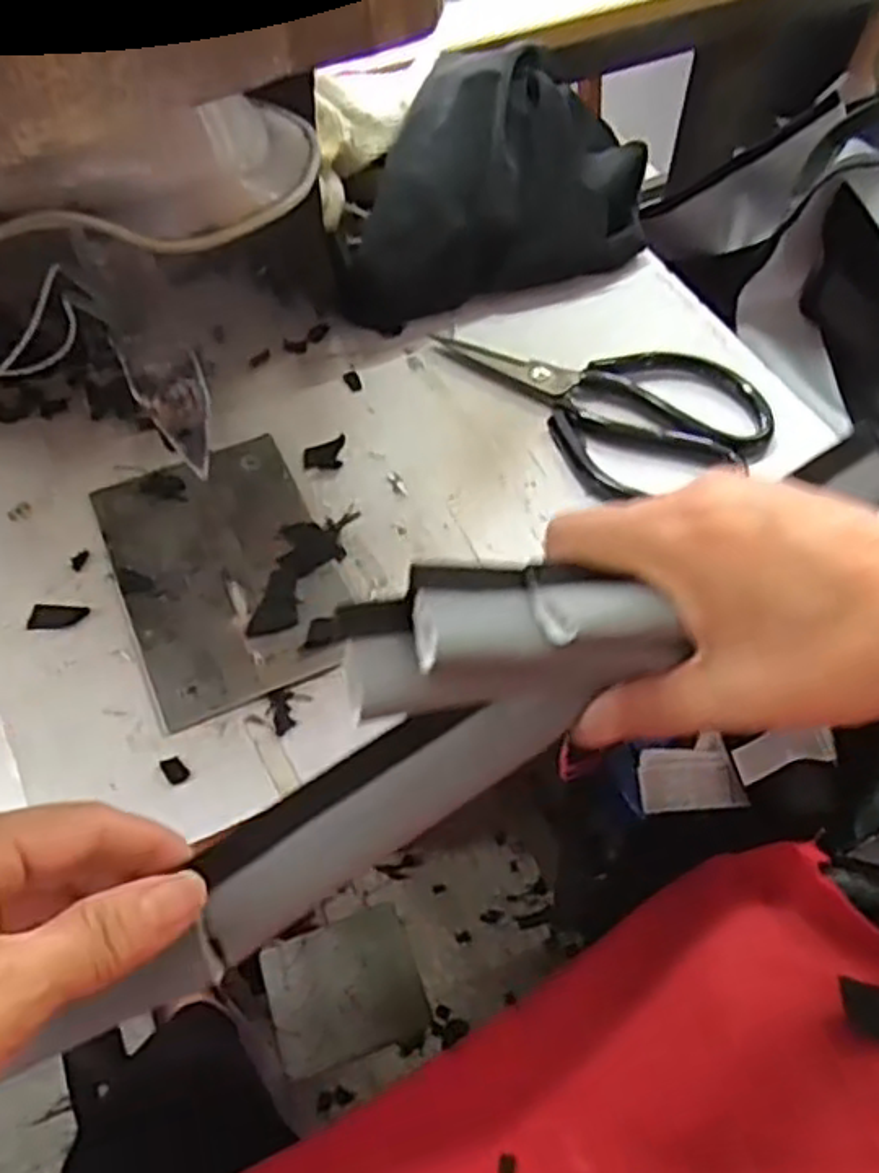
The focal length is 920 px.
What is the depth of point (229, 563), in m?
0.42
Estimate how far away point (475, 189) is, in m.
0.48
